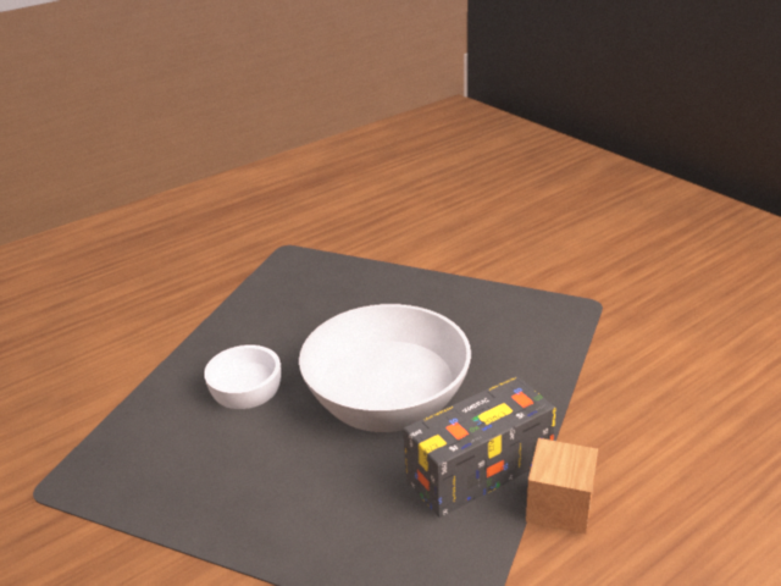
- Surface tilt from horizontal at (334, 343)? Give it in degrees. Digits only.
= 65
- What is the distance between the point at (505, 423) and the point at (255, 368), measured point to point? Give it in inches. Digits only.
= 9
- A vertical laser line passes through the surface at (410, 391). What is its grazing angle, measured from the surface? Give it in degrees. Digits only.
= 90
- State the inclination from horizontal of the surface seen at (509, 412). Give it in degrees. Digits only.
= 0
